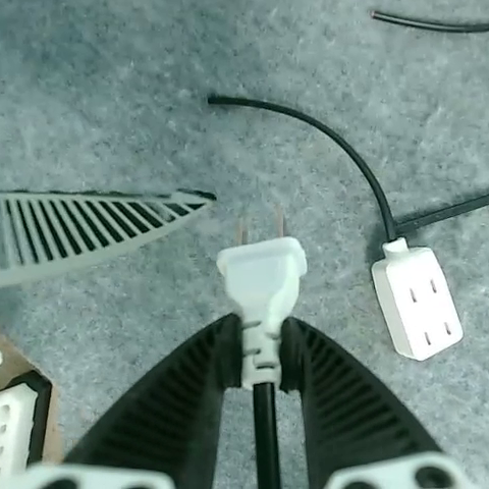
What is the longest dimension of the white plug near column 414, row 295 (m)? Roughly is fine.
0.06 m

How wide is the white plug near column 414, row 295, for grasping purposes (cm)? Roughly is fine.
3 cm

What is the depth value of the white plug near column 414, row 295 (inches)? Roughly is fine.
8 in

